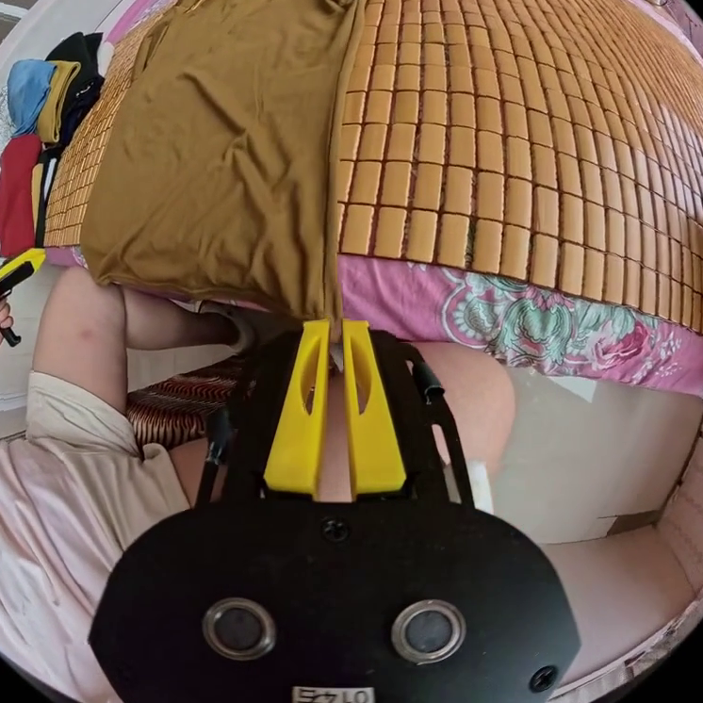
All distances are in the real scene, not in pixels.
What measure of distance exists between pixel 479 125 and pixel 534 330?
0.592 ft

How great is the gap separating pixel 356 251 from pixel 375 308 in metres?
0.051

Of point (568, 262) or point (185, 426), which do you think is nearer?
point (568, 262)

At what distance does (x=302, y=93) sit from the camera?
0.187 m

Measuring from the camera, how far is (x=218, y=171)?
213 mm

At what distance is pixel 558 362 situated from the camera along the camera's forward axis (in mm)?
206

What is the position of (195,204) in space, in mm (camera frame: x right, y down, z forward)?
(-166, -153, 224)

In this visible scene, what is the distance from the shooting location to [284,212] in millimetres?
209

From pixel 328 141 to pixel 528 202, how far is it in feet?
0.589

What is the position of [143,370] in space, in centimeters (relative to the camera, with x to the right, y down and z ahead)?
(-103.7, 12.3, 108.4)

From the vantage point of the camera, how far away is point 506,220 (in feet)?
0.560

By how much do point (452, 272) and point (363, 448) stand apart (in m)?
0.165

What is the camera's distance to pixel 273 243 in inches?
8.31

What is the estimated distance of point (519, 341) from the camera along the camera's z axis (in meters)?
0.203

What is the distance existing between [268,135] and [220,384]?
408 millimetres

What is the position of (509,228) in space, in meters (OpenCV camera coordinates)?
(0.124, -0.091, 0.170)

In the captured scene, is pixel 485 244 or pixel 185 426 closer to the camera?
pixel 485 244

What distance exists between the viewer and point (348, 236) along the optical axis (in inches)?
7.87

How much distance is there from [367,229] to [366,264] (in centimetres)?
2.8

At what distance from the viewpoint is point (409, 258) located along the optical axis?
192mm

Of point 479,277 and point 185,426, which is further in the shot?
point 185,426
